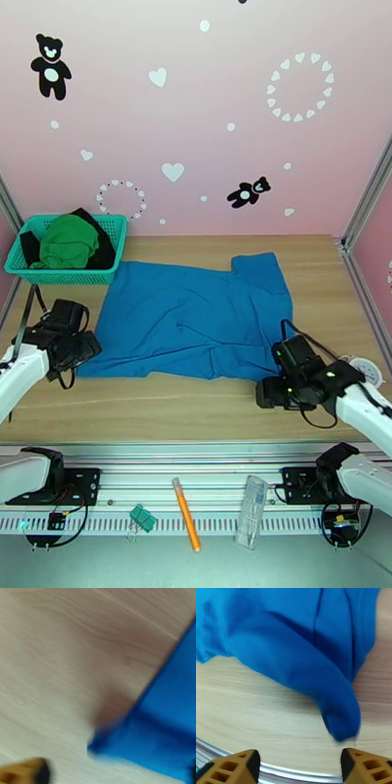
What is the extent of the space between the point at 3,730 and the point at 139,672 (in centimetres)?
14.5

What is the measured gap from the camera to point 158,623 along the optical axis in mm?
154

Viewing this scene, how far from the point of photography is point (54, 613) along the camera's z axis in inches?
6.15

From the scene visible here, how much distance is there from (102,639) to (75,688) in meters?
0.05

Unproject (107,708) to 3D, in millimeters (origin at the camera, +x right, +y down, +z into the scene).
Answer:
(8, 20, 164)

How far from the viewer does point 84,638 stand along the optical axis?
0.16m

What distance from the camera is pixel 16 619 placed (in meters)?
0.16

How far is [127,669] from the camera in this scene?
0.525ft

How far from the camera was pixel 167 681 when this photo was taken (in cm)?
15.9

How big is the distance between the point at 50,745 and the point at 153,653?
128 mm

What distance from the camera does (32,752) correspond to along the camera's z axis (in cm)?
17.2

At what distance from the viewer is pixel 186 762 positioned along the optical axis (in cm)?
16.8

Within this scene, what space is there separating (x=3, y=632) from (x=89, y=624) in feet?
0.28

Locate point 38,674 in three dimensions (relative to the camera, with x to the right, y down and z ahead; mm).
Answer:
(-54, -10, 163)

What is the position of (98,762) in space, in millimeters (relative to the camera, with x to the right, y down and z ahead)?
(-1, 73, 171)

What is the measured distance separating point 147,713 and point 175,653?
0.194ft

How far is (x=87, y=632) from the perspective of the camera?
15.7cm

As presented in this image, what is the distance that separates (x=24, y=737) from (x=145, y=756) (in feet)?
0.39
